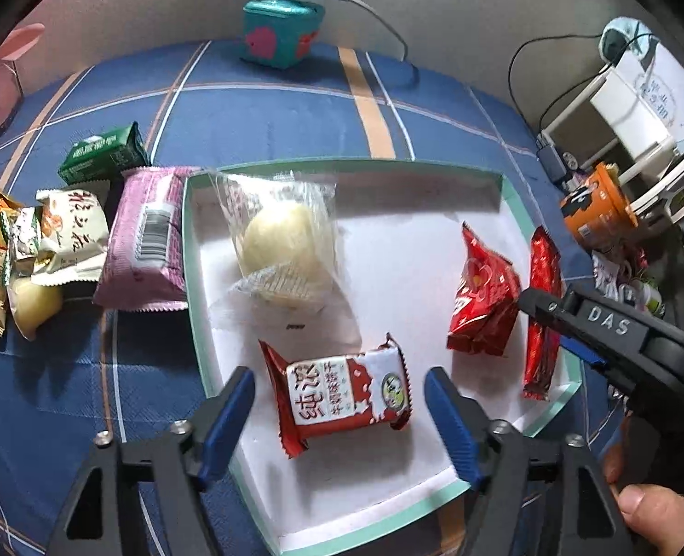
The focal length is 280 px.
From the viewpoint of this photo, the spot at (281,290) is 5.0 in away.
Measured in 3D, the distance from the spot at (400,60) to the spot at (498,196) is 11.8 in.
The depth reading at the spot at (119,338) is 5.1 in.
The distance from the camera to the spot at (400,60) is 14.3 in.
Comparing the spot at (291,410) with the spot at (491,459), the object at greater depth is the spot at (291,410).
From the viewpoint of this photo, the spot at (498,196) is 10.3 in away.
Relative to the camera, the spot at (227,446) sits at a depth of 2.8 in.
